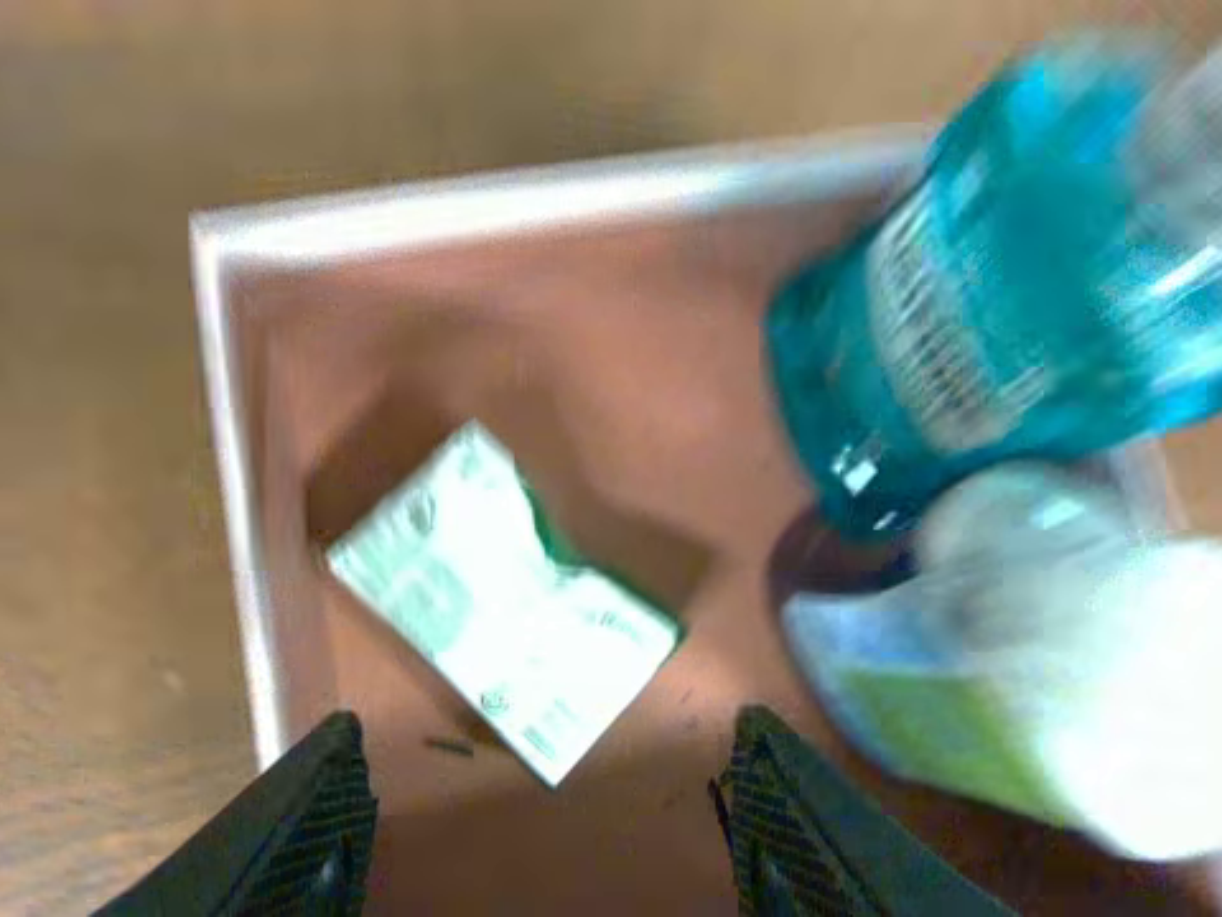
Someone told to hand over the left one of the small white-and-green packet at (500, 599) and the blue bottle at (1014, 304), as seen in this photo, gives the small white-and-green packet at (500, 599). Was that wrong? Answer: no
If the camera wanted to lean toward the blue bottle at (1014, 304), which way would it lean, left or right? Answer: right
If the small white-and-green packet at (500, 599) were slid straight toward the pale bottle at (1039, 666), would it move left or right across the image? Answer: right
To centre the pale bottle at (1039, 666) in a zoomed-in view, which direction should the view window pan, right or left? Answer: right
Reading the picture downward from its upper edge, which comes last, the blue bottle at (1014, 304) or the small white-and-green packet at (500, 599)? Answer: the small white-and-green packet
